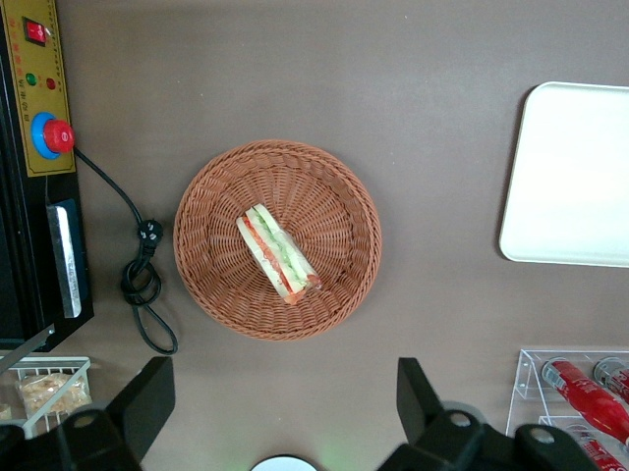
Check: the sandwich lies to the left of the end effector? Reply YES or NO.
YES
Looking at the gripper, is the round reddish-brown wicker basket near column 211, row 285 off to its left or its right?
Left
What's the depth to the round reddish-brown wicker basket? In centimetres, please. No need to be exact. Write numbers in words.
Fifty-eight centimetres
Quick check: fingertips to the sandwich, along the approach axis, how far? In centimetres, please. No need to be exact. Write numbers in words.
Thirty-four centimetres
